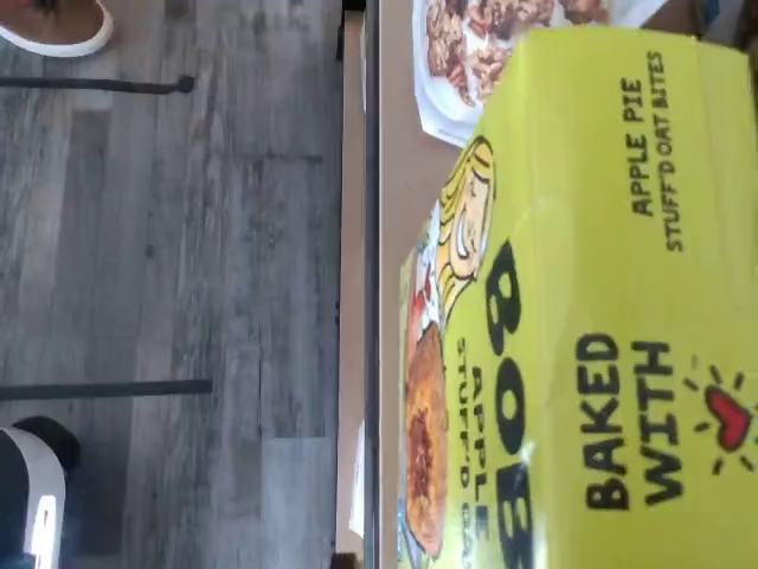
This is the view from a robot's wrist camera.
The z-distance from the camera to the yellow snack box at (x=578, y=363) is 121 mm.
